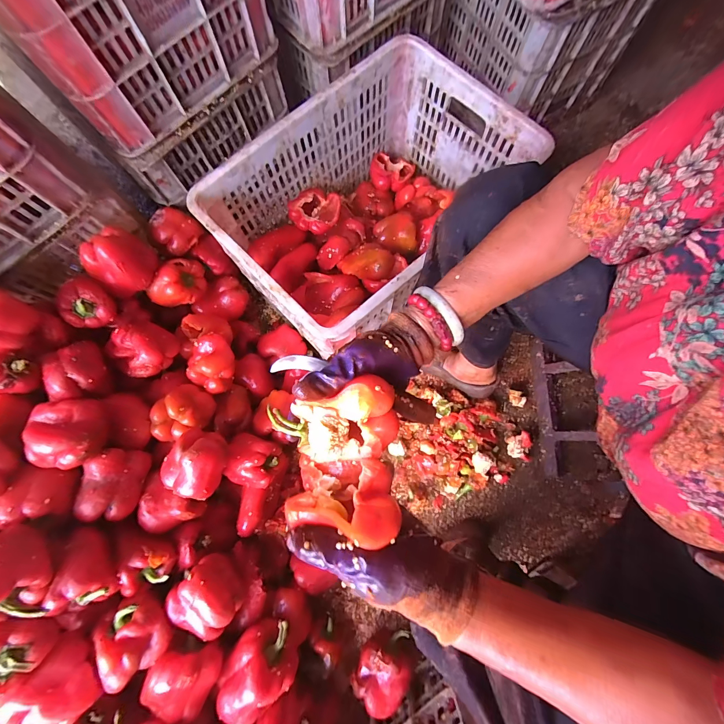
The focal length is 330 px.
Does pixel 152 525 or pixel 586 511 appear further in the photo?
pixel 586 511

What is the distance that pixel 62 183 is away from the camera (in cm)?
49.1

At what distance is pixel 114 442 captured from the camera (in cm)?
54.6

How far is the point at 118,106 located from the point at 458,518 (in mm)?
927

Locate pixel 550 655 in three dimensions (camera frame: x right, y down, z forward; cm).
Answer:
(13.6, 21.2, 24.1)

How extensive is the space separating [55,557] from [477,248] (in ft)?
2.165

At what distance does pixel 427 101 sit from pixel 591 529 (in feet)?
3.113

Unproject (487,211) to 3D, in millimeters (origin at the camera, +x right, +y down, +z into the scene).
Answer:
(135, -162, 359)

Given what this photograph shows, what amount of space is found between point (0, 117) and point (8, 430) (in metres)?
0.410

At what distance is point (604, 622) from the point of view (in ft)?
0.876

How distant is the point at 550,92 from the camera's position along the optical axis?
822 millimetres

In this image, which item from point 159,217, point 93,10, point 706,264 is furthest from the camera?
point 159,217

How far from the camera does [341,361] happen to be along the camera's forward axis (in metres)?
0.299

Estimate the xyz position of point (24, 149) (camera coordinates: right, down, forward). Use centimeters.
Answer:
(-43.9, -27.7, 43.3)

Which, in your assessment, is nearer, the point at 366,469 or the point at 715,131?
the point at 715,131

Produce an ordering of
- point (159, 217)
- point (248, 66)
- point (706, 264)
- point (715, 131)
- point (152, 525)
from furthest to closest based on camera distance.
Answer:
1. point (159, 217)
2. point (248, 66)
3. point (152, 525)
4. point (706, 264)
5. point (715, 131)

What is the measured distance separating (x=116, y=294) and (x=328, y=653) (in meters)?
0.756

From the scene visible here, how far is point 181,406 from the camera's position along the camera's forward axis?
56.2 cm

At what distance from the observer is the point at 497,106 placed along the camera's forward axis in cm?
57.7

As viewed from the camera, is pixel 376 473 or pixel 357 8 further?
pixel 357 8

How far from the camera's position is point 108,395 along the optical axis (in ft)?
1.881

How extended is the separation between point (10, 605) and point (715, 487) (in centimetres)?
71.7

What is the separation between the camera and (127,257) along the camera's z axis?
568mm
